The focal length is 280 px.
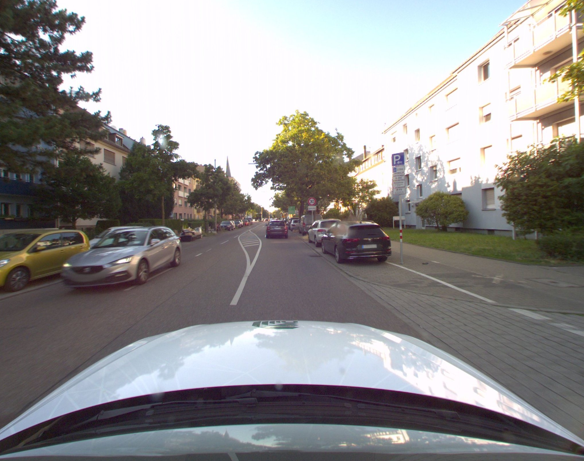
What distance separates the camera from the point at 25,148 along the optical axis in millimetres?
8891

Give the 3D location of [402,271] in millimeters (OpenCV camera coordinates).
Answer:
(3049, 1114, 8148)

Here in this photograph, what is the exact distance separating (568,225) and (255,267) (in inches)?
424

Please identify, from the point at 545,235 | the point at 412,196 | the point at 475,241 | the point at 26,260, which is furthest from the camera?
the point at 412,196

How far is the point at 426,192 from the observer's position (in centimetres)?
2738

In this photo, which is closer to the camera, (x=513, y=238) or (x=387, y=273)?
(x=387, y=273)

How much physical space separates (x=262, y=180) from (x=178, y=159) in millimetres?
12837

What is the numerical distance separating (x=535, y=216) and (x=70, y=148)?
18.3 m

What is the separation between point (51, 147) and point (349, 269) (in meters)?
11.6

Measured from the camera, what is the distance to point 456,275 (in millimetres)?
7427

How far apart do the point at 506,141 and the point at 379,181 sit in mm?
21194

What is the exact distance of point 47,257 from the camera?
7.41 m

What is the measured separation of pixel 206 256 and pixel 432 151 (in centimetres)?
2315

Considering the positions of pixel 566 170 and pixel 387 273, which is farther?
pixel 566 170

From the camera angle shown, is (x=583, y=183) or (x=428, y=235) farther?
(x=428, y=235)

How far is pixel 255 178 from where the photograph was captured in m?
29.7

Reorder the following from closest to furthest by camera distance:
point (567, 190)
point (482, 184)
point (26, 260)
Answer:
point (26, 260)
point (567, 190)
point (482, 184)

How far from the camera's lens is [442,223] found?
20.4 m

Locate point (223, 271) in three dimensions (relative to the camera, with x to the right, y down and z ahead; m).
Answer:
(-2.03, 1.19, 8.10)

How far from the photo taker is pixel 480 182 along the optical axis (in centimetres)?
1976

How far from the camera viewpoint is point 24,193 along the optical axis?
742 inches

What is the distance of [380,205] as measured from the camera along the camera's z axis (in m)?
32.2

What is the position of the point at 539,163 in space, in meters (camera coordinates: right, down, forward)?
(8.56, -2.32, 10.29)
